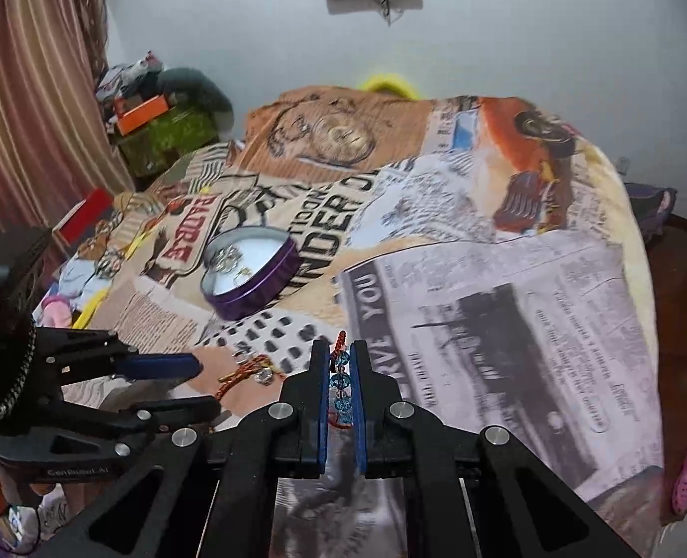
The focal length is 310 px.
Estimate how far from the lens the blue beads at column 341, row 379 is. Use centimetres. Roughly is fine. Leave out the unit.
13

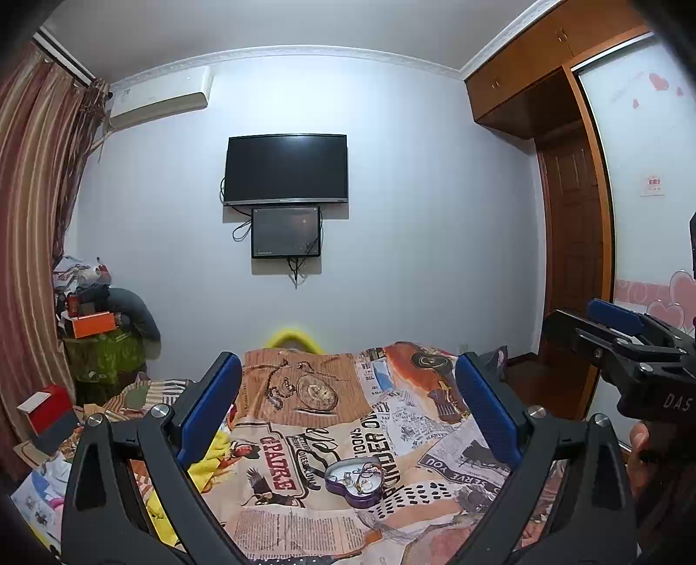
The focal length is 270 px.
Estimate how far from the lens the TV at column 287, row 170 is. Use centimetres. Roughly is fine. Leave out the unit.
143

